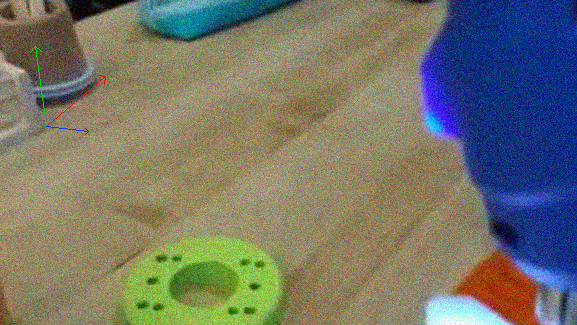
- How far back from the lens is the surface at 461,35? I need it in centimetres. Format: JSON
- {"estimate_cm": 9.7}
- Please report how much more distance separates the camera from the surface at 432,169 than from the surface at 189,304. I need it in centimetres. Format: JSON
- {"estimate_cm": 11.8}
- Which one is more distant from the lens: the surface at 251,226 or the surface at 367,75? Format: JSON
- {"estimate": "surface at 367,75"}
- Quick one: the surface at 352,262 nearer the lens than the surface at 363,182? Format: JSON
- {"estimate": true}
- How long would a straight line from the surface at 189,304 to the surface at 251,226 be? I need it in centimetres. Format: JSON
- {"estimate_cm": 8.1}
